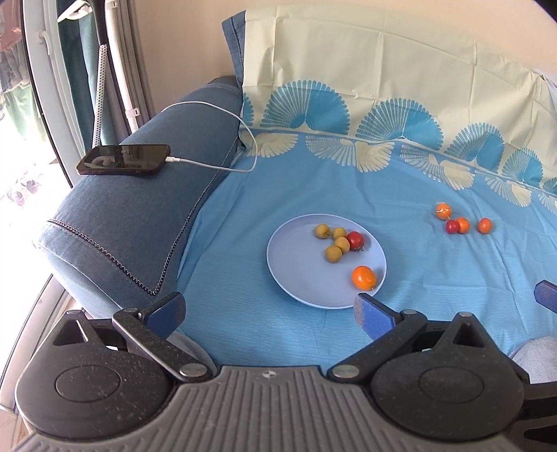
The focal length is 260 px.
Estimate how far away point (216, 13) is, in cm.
64.1
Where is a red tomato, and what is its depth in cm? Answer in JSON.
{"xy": [355, 240], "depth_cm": 42.5}
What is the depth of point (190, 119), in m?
0.502
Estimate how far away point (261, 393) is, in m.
0.051
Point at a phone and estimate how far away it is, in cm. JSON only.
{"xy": [124, 160], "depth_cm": 34.7}
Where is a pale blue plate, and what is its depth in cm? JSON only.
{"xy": [296, 268], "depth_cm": 40.7}
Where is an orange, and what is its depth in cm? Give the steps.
Position in the image: (364, 277)
Edge pixels: (355, 287), (372, 270)
Size in pixels = √((372 - 355)² + (287 - 270)²) = 24 px
Physical size ≈ 3.6 cm
Depth = focal length · physical size / size in pixels = 260 · 3.6 / 24 = 39.0 cm
